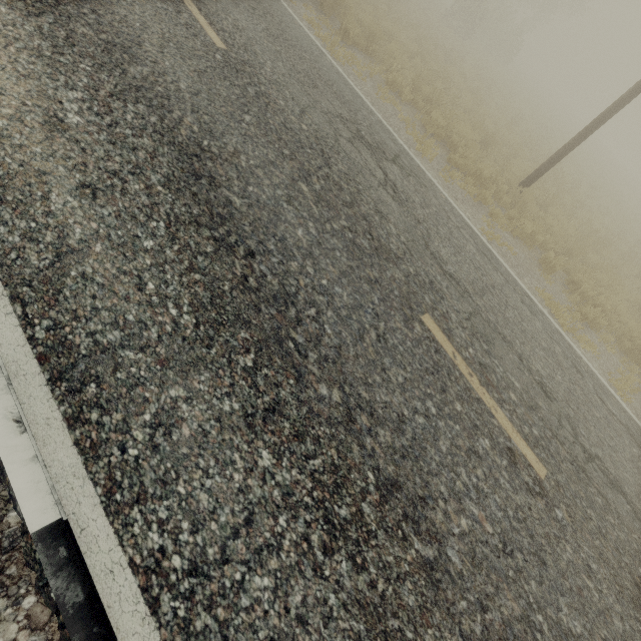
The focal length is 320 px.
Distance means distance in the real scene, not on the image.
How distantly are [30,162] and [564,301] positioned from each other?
374 inches

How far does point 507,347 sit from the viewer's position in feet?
15.3

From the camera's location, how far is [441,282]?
4.66m

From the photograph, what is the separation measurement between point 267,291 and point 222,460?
1.51 metres

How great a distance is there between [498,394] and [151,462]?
3.79 meters

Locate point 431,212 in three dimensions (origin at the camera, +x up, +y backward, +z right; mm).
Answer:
(1961, -5836, 2015)

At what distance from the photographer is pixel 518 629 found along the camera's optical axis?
2.55m

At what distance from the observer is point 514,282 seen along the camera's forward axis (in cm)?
620

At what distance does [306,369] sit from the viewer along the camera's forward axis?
284 centimetres

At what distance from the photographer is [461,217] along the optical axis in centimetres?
659

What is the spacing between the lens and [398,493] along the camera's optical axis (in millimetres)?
2652

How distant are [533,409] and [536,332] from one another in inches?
73.7

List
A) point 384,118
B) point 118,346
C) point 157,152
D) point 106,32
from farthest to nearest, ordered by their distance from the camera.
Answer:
point 384,118 > point 106,32 > point 157,152 > point 118,346

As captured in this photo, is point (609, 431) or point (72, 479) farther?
point (609, 431)

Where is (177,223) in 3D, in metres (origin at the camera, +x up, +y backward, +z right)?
(0.90, -2.97, -1.32)

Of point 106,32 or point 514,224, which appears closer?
point 106,32

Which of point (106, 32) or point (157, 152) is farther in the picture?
point (106, 32)

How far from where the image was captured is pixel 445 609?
7.77 feet

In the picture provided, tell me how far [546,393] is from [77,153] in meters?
6.15

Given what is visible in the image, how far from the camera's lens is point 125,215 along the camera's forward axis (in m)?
2.77

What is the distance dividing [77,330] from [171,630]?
1.87m

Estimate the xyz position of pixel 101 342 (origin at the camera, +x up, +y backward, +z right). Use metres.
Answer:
(-0.15, -2.22, -1.51)

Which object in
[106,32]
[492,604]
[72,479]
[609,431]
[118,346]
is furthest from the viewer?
[609,431]
